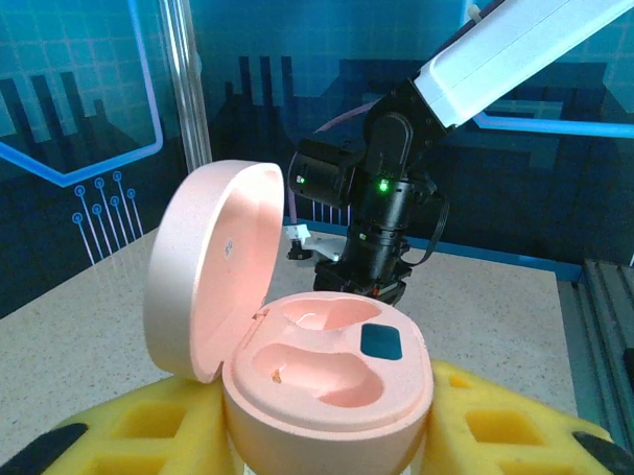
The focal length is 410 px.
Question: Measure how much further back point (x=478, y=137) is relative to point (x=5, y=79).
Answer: about 10.4cm

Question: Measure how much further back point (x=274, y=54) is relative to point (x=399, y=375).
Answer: about 62.7cm

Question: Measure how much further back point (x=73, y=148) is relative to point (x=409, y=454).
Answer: about 54.4cm

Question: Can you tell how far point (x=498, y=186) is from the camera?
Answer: about 64.4cm

